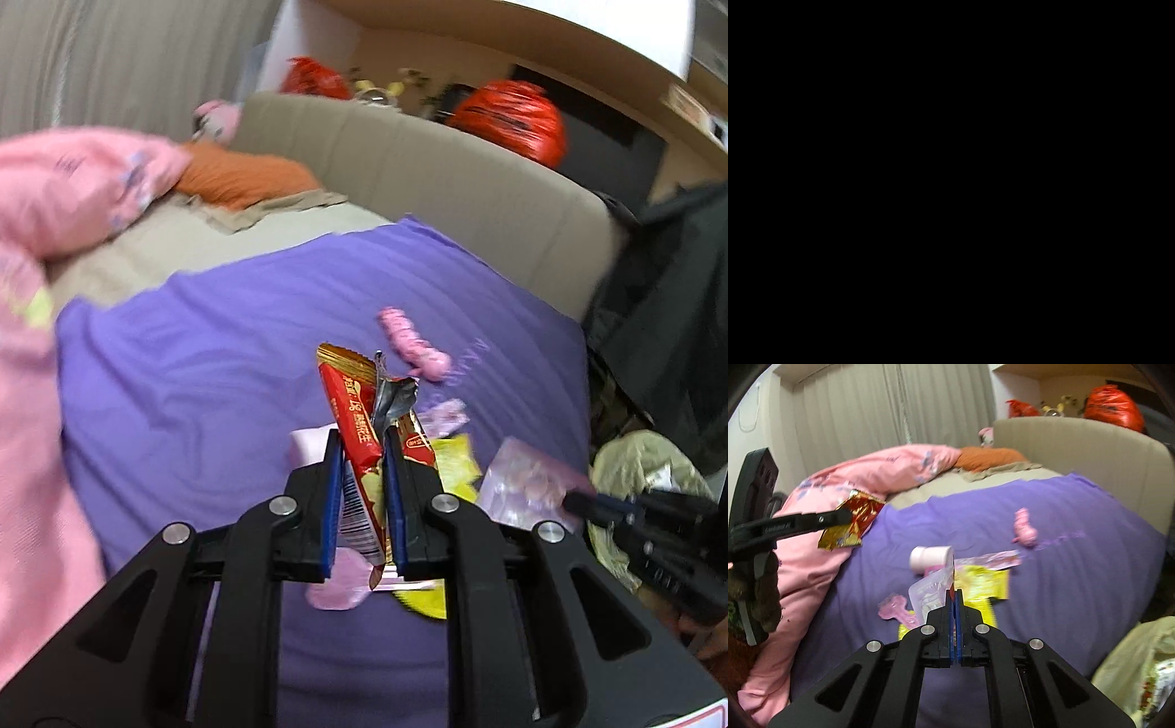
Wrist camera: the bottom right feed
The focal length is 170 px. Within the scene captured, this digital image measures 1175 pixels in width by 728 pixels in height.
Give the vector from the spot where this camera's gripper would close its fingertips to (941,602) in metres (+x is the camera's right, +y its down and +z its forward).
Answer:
(-0.011, 0.010, 0.023)

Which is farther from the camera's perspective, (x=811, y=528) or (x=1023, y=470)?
(x=1023, y=470)

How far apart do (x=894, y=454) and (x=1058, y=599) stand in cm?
81.8

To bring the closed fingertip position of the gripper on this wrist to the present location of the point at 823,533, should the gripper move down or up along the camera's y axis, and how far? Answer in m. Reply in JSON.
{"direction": "up", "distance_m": 0.059}

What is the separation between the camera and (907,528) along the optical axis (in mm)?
439

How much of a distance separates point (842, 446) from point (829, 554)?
1.968 meters

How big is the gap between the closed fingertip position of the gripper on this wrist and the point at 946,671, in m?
0.112

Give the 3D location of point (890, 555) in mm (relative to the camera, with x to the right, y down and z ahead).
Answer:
(-136, 8, 368)

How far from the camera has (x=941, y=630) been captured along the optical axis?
0.082 m

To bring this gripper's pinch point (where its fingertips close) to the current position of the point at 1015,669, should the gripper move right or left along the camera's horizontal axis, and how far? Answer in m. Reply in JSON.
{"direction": "right", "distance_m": 0.023}

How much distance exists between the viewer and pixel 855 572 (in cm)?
33.5

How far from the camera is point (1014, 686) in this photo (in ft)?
0.141

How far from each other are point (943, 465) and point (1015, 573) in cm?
76.0

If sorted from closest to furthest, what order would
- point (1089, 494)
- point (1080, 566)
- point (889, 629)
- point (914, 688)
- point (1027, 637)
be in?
point (914, 688) < point (1027, 637) < point (889, 629) < point (1080, 566) < point (1089, 494)

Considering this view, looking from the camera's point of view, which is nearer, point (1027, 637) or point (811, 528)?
point (811, 528)

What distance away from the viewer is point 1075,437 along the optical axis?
1.772 ft

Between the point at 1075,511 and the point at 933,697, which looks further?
the point at 1075,511

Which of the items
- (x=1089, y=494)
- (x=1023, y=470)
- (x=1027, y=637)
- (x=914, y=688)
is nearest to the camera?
(x=914, y=688)

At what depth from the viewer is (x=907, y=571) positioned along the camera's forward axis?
1.055ft

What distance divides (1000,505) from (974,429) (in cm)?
192.9

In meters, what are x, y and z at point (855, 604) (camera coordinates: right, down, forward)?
(-0.171, 0.094, 0.264)

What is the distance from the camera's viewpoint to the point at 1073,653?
0.479 feet

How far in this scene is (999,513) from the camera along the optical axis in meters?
0.442

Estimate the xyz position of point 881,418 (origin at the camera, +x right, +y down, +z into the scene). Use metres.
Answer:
(-0.795, -1.507, 1.413)

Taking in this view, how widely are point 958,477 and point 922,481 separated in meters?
0.172

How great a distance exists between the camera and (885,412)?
1.381 m

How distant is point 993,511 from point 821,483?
574mm
